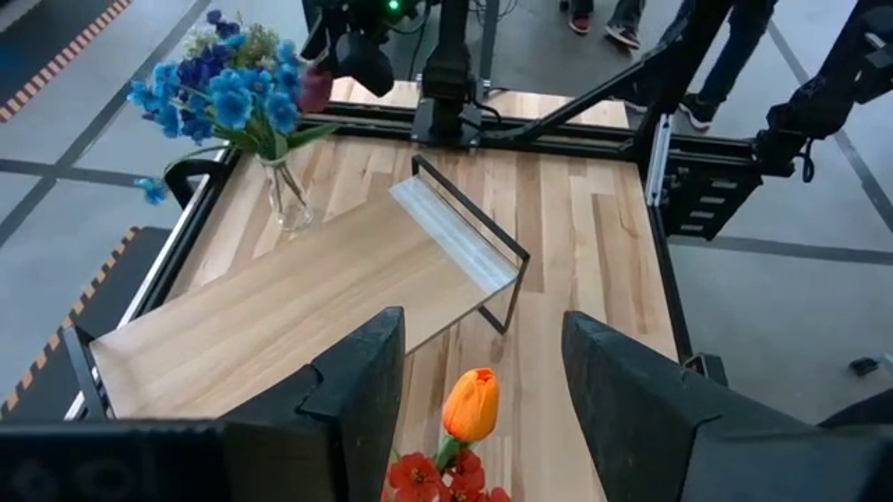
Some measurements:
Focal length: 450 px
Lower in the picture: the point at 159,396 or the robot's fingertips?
the point at 159,396
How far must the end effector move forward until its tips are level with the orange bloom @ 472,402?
4.9 in
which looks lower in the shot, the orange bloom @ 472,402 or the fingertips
the orange bloom @ 472,402
